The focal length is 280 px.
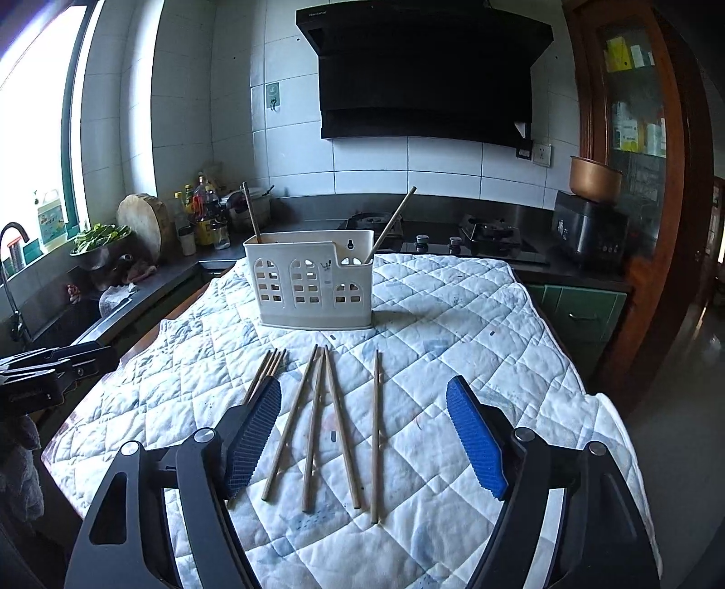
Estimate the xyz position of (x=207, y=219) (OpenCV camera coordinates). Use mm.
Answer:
(-597, -343, 925)

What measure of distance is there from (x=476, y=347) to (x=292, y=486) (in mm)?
311

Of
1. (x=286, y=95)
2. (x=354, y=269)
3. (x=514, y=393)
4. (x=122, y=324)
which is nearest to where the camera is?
(x=514, y=393)

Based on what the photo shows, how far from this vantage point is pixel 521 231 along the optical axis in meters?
1.095

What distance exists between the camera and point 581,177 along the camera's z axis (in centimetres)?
66.2

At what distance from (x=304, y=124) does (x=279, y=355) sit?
1.129 m

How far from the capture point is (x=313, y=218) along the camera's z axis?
4.080 feet

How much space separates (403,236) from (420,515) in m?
0.895

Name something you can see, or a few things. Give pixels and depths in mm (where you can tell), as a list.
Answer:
- quilted cloth (453, 317): 459 mm
- sink (59, 317)
- white utensil holder (313, 286): 406 mm
- fanned group (312, 423): 278 mm
- stove (471, 236): 895 mm

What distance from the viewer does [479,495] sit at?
7.77 inches

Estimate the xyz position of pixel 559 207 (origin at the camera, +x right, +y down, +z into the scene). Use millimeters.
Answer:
(745, -380, 803)

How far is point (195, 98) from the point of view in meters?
0.884

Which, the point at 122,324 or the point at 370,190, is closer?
the point at 122,324

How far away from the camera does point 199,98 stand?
91.2 cm

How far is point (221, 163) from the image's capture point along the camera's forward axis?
117.7cm

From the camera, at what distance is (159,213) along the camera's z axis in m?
0.746

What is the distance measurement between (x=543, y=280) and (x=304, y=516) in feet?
2.715

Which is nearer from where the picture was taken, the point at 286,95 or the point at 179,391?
the point at 179,391
